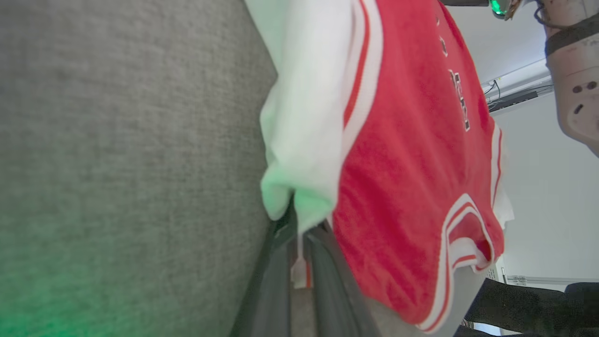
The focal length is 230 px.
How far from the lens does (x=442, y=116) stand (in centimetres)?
16.7

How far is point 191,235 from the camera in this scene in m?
0.065

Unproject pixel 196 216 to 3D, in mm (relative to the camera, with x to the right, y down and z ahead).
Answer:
(-29, 16, 67)

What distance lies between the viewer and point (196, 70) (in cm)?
6.9

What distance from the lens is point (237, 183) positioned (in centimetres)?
7.6

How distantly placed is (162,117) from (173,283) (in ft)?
0.147

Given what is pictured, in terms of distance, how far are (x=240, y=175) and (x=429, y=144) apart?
131 mm

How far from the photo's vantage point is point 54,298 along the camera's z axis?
46 millimetres

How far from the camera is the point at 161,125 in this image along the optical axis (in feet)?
0.204

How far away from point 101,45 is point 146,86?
0.014 metres

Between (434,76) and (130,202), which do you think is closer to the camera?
(130,202)

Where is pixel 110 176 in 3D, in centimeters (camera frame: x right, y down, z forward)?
(-4.5, 0.3, 5.4)

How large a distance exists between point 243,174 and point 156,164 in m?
0.025

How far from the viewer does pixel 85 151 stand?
5.2 cm

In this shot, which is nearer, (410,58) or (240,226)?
(240,226)

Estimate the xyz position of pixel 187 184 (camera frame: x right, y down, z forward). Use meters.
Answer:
(-0.031, 0.006, 0.065)

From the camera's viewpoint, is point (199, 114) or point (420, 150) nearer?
point (199, 114)

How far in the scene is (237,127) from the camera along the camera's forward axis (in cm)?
7.7

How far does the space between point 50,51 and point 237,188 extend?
0.057 m

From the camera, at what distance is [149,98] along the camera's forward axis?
2.39 inches

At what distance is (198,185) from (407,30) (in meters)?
0.153
